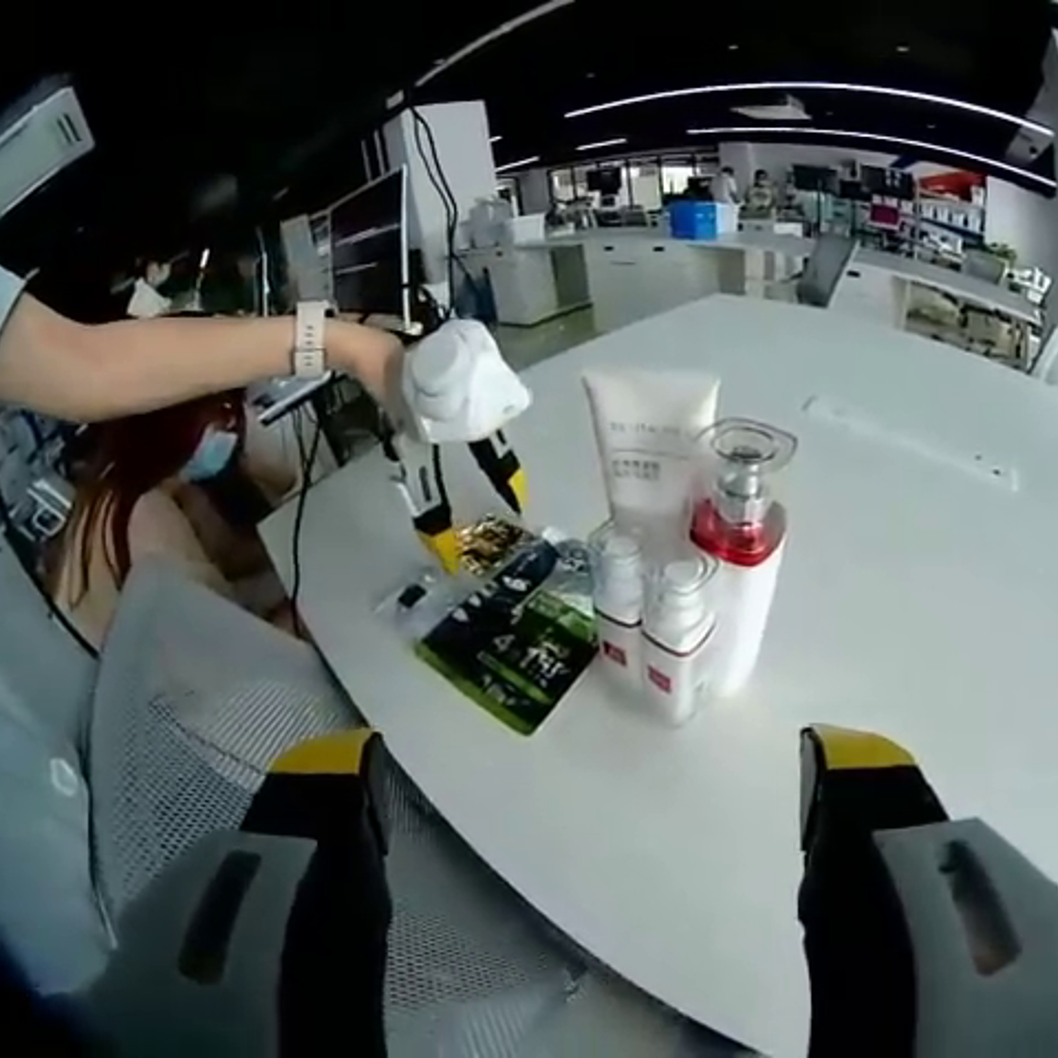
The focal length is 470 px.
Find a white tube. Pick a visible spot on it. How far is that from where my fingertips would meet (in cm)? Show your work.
Where the fingertips would meet: pixel (633, 717), depth ≈ 12.8 cm
White tube: pixel (651, 413), depth ≈ 19.4 cm
Ahead = object depth - fingertip depth = 19.4 - 12.8 = 6.6 cm
Right of the fingertips ≈ 1.3 cm
Down from the fingertips ≈ -10.4 cm
Total distance = √(ahead² + right² + down²) = √(6.6² + 1.3² + (-10.4)²) = 12.4 cm
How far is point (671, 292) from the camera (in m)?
2.576
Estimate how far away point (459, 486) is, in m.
0.478
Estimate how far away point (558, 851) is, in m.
0.198
